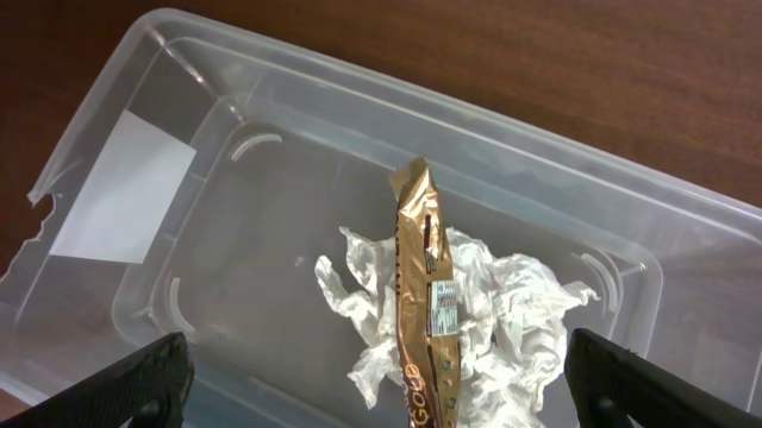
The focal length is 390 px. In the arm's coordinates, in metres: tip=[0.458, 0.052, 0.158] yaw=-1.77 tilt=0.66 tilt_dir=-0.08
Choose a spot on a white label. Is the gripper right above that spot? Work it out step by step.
White label: pixel (443, 287)
Where the gripper would land: (398, 320)
Error right in the picture ≈ 0.024 m
Error up in the picture ≈ 0.018 m
Picture right, in the arm's axes = (cos(yaw), sin(yaw)) = (cos(-1.77), sin(-1.77)) = (-0.198, -0.980)
Picture up, in the arm's axes = (-sin(yaw), cos(yaw)) = (0.980, -0.198)
Move = error right × picture right + error up × picture up = 0.024 × (-0.198, -0.980) + 0.018 × (0.980, -0.198) = (0.013, -0.027) m
Target = tip + move = (0.458, 0.052) + (0.013, -0.027) = (0.471, 0.025) m
Length of the move = √(0.013² + (-0.027)²) = 0.030 m
Lined up (within 0.02 m)? 0.030 ≥ 0.02, so no
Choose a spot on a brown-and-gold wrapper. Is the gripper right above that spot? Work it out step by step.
Brown-and-gold wrapper: pixel (426, 307)
Where the gripper would land: (398, 320)
Error right in the picture ≈ 0.015 m
Error up in the picture ≈ 0.007 m
Picture right, in the arm's axes = (cos(yaw), sin(yaw)) = (cos(-1.77), sin(-1.77)) = (-0.198, -0.980)
Picture up, in the arm's axes = (-sin(yaw), cos(yaw)) = (0.980, -0.198)
Move = error right × picture right + error up × picture up = 0.015 × (-0.198, -0.980) + 0.007 × (0.980, -0.198) = (0.004, -0.016) m
Target = tip + move = (0.458, 0.052) + (0.004, -0.016) = (0.462, 0.036) m
Length of the move = √(0.004² + (-0.016)²) = 0.016 m
Lined up (within 0.02 m)? 0.016 < 0.02, so yes
